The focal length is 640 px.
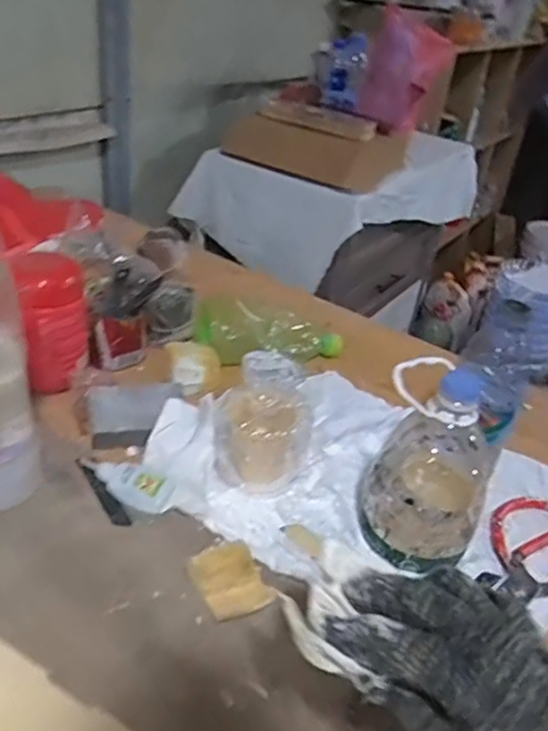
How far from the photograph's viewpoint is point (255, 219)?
4.634 ft

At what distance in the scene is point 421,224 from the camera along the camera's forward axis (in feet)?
5.483

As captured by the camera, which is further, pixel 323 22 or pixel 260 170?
pixel 323 22

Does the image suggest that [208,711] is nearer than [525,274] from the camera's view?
Yes

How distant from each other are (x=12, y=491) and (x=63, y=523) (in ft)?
0.179

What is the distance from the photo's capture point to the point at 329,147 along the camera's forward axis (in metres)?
1.388

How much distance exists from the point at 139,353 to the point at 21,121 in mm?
723

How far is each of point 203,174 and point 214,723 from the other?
121.8 cm

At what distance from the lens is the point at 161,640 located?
1.588 feet

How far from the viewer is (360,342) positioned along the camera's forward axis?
0.930 meters

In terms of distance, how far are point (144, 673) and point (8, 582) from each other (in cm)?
13.5

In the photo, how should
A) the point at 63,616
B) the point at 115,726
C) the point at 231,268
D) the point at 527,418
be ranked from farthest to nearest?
1. the point at 231,268
2. the point at 527,418
3. the point at 63,616
4. the point at 115,726

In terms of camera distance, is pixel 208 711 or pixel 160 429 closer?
pixel 208 711

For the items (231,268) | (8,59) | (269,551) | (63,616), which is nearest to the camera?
(63,616)

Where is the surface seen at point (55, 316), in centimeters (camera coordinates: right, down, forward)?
(-22.4, -5.1, 65.5)

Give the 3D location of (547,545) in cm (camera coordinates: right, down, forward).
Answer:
(25.1, 16.5, 59.2)

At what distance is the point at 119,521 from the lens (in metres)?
0.565

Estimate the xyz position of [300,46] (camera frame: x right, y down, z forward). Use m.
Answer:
(0.077, -0.915, 1.826)

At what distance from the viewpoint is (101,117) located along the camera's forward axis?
129.0 centimetres

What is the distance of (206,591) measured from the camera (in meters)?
0.508

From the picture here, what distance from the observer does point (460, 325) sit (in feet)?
7.314

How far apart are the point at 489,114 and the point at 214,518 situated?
97.97 inches

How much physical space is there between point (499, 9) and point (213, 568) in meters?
2.405
